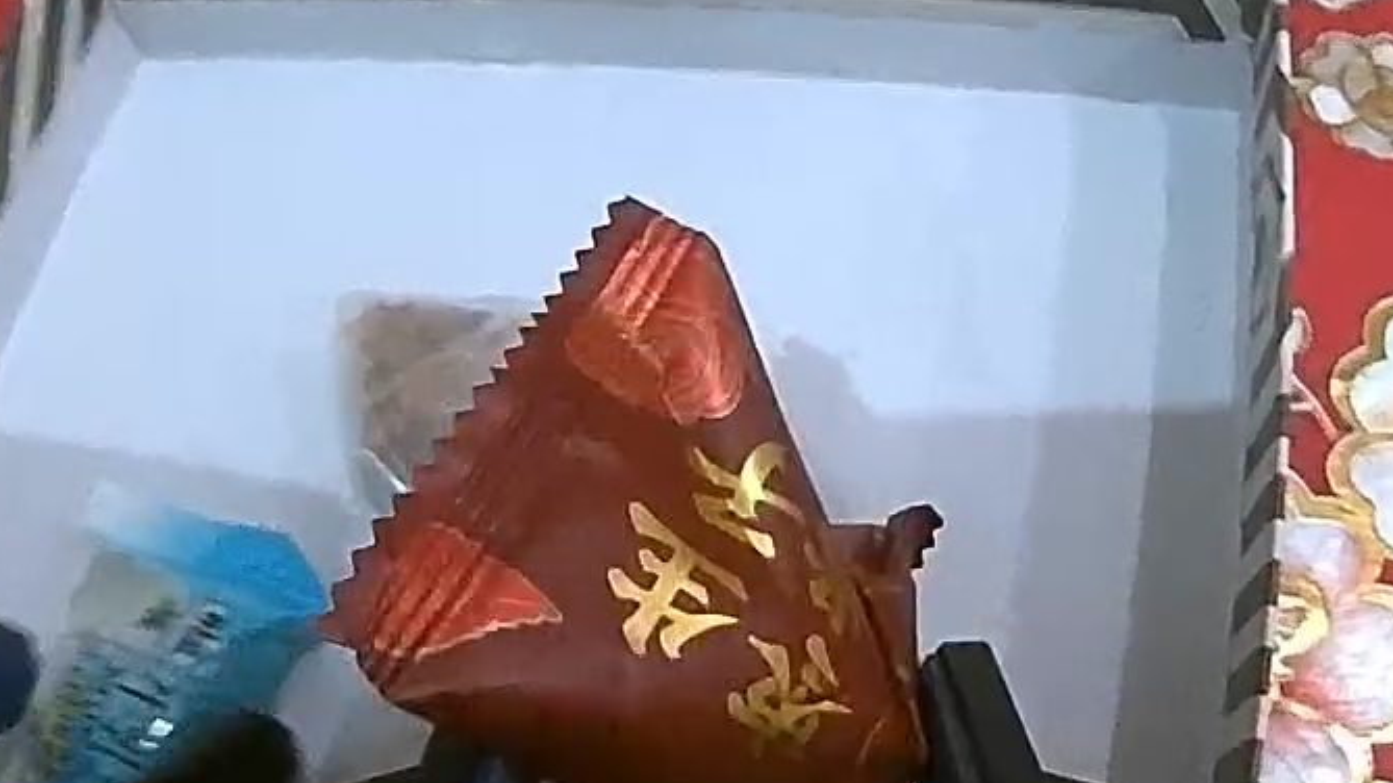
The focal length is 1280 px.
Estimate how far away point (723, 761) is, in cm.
9.5
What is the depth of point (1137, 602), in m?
0.168
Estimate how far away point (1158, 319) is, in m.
0.185
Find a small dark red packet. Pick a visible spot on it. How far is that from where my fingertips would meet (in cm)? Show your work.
Where the fingertips would meet: pixel (734, 730), depth ≈ 12.9 cm
Small dark red packet: pixel (617, 590), depth ≈ 9.5 cm
Forward = object depth - fingertip depth = 9.5 - 12.9 = -3.4 cm
Right of the fingertips ≈ -0.9 cm
Down from the fingertips ≈ -2.1 cm
Distance = √(forward² + right² + down²) = √((-3.4)² + (-0.9)² + (-2.1)²) = 4.1 cm
